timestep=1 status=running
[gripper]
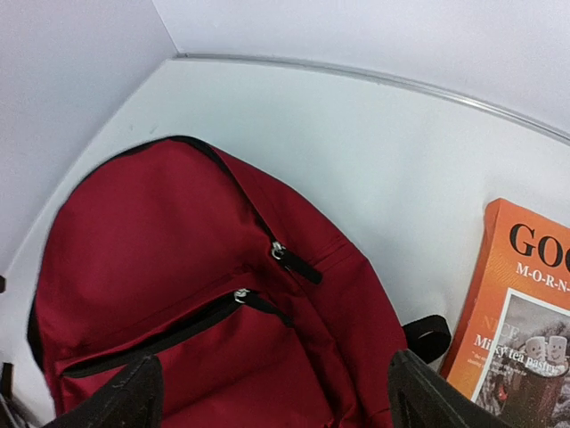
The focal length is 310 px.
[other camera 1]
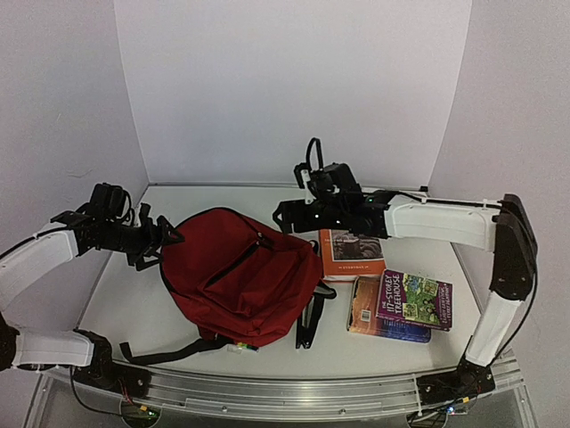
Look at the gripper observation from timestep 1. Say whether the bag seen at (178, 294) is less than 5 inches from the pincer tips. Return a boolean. false
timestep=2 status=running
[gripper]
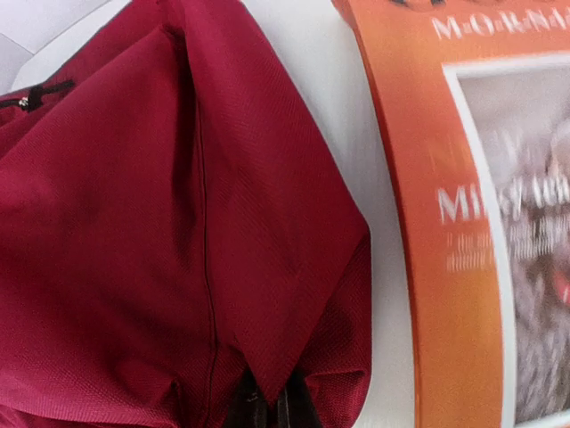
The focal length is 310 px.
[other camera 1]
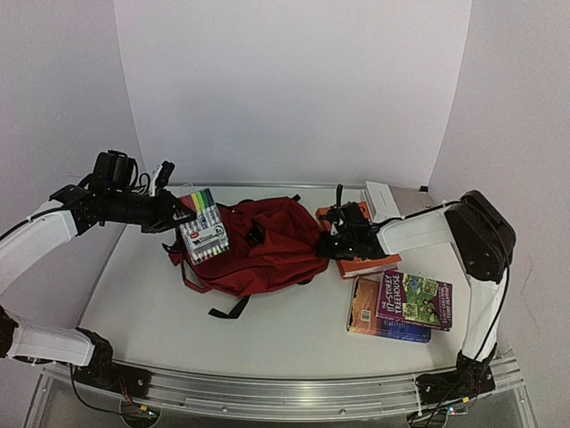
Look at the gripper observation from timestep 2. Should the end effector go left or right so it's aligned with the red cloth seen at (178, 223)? left
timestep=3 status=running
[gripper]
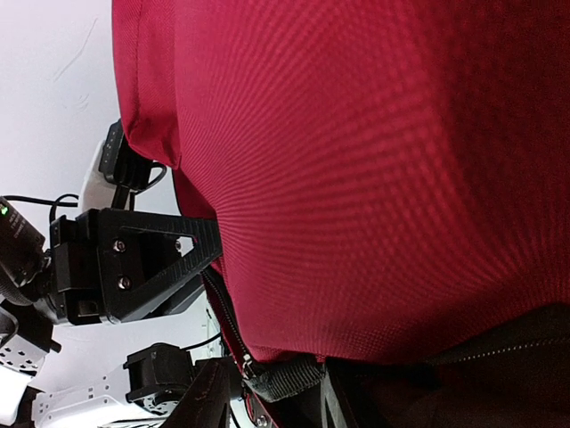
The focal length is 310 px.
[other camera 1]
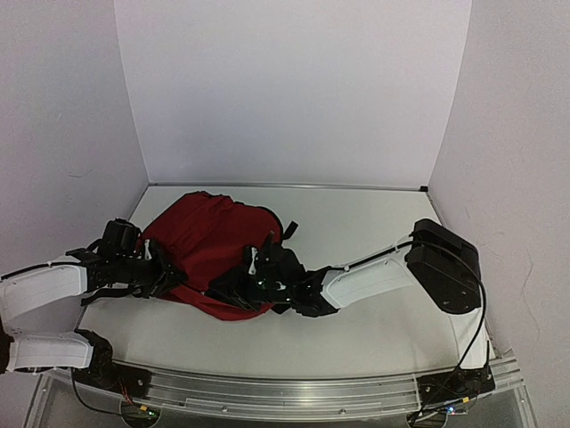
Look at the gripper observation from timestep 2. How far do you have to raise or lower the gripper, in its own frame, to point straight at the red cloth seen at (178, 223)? up: 0.7 inches
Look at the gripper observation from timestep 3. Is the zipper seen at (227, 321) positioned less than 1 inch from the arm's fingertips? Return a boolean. false
